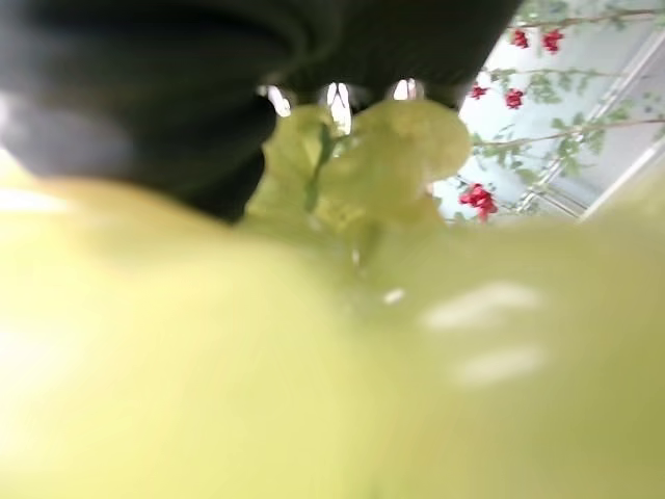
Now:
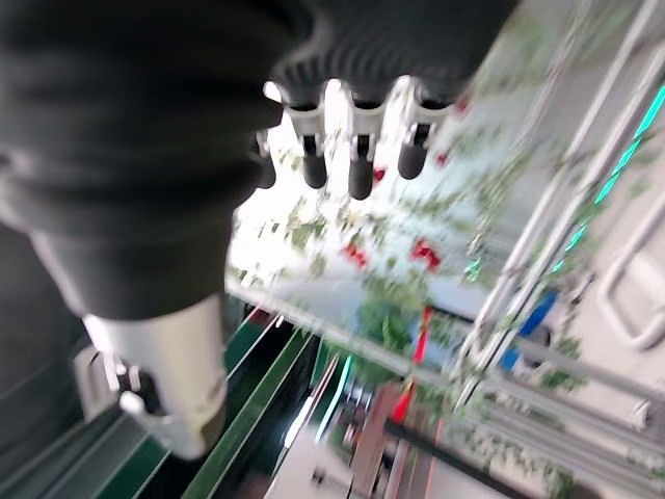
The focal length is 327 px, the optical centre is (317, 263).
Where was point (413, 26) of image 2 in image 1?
on the gripper
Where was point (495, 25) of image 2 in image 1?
on the gripper
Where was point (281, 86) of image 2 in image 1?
on the gripper
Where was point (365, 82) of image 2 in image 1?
on the gripper
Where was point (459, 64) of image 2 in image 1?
on the gripper
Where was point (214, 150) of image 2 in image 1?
on the gripper
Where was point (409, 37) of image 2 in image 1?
on the gripper
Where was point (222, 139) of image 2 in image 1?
on the gripper
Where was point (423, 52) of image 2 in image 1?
on the gripper
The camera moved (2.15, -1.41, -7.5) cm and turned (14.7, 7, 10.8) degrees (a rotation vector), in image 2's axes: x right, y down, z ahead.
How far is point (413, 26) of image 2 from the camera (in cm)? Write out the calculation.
Same point in image 1: it moves with the camera, so can't triangulate
Estimated depth ≈ 7.0 cm
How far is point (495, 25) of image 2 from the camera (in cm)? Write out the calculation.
Same point in image 1: it moves with the camera, so can't triangulate
Estimated depth ≈ 7.0 cm
